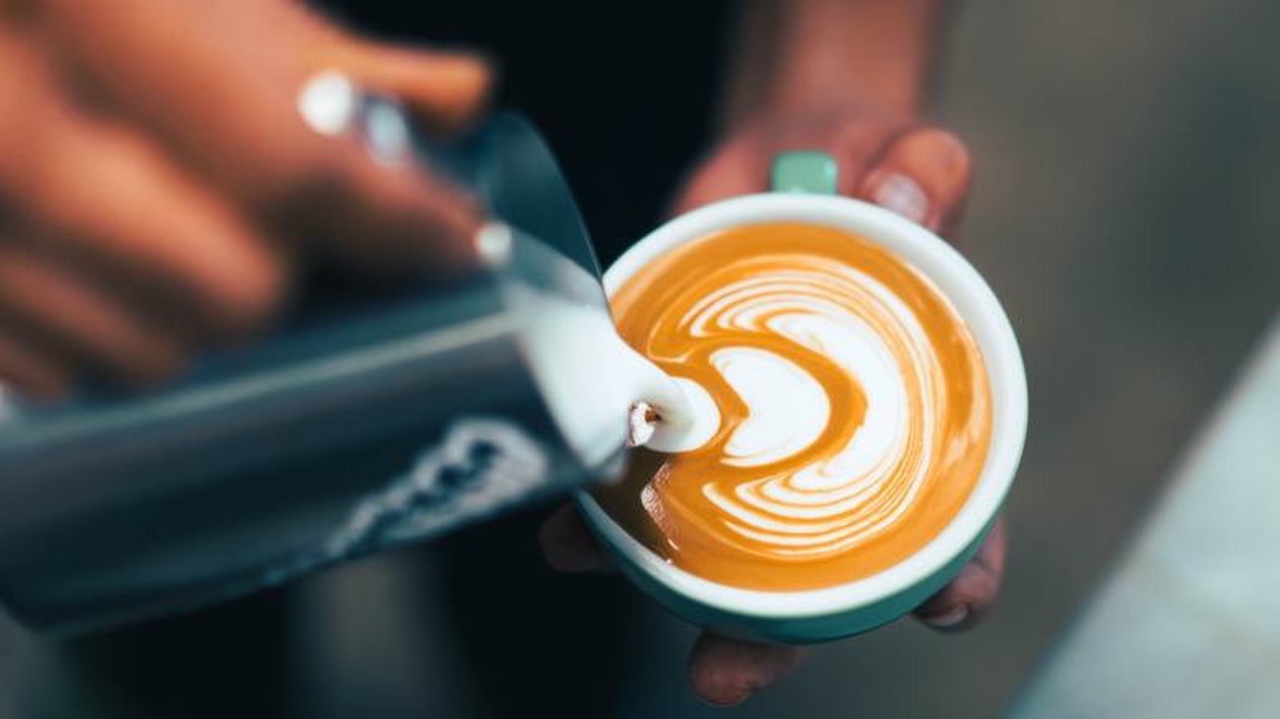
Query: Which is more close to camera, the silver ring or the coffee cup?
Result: The silver ring.
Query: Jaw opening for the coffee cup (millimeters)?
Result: 95 millimetres.
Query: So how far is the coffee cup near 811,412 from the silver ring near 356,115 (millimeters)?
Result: 165 millimetres.
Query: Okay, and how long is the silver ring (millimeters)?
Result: 20 millimetres.
